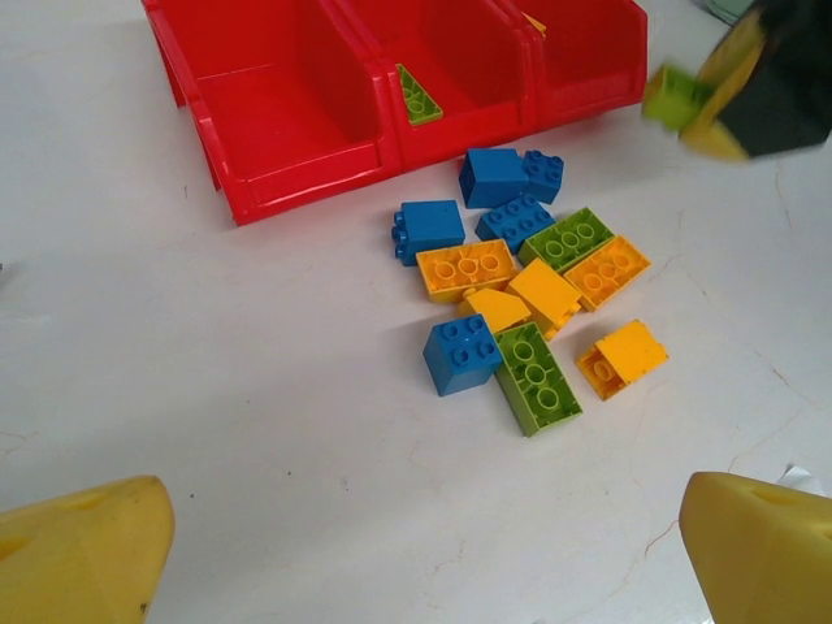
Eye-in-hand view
- Supposing the image were spun a quarter turn four times, would the small blue plastic brick seen at (463, 356) lie to the left or right of the yellow lego seen at (605, 272)?
- left
- Counting pixel columns from the left edge, does the small blue plastic brick seen at (463, 356) sit in a lower-numbered column than the yellow lego seen at (605, 272)?
- yes
